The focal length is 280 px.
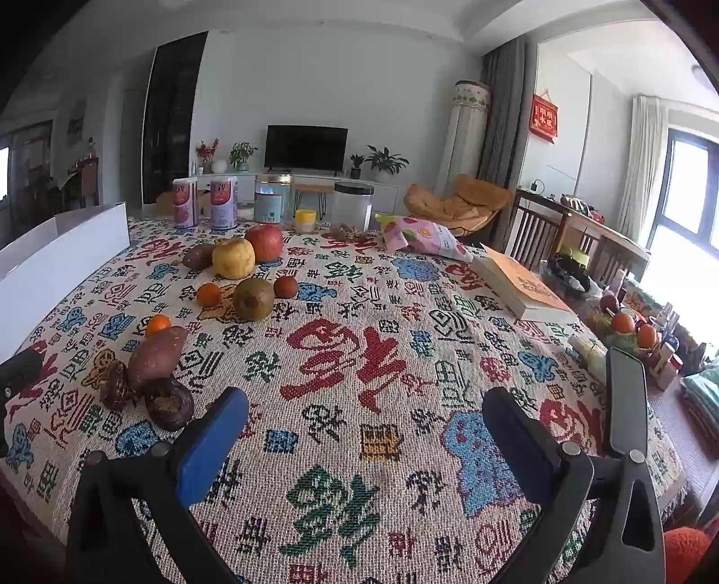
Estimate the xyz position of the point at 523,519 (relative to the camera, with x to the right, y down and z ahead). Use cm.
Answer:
(11.4, 15.1, 13.0)

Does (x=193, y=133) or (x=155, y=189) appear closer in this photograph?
(x=193, y=133)

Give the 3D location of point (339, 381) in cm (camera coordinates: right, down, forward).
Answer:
(-2.1, 6.4, 23.7)

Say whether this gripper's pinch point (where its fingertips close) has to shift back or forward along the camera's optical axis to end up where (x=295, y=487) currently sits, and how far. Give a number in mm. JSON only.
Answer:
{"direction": "forward", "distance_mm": 20}

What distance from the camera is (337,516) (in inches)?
5.34

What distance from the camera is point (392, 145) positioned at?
2528 mm

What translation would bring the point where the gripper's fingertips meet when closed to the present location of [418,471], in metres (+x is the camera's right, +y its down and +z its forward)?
(0.037, 0.079, 0.041)

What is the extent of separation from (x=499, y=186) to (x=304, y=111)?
6.865ft

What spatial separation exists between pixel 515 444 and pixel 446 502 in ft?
0.374

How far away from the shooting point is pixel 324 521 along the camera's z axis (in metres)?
0.131

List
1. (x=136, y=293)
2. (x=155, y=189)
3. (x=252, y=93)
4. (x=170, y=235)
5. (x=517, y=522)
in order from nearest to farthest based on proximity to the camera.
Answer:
(x=517, y=522) < (x=136, y=293) < (x=170, y=235) < (x=252, y=93) < (x=155, y=189)

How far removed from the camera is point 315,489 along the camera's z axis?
5.92 inches

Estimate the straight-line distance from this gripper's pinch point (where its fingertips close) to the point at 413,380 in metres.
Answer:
0.133

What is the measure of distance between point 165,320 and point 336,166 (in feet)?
9.249

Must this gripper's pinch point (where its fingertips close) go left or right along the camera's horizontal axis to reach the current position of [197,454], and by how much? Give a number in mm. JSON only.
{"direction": "left", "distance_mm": 50}

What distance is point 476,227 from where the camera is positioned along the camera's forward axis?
1.765 meters

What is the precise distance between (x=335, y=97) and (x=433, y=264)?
108.97 inches

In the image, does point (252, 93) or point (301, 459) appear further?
point (252, 93)

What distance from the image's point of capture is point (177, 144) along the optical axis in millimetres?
2224

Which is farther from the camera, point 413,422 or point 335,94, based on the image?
point 335,94

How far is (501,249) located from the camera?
217.6 cm

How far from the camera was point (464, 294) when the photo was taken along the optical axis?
0.421 metres

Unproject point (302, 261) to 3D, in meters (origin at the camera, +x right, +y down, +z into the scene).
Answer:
(-0.101, -0.078, 0.447)

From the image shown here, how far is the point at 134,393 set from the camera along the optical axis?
0.568ft

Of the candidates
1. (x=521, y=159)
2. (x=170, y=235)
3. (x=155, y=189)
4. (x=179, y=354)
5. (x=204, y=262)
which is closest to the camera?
(x=179, y=354)

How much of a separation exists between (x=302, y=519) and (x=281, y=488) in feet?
0.086

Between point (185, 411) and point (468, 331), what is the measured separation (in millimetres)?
314
